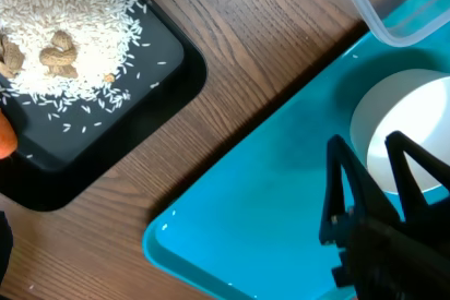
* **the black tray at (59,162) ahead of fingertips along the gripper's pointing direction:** 19.1 cm
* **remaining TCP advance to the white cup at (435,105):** 21.4 cm
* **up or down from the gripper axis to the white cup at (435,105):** down
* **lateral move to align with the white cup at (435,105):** 22.9 cm right
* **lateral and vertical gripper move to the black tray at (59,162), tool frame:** 10.8 cm left / 11.3 cm down
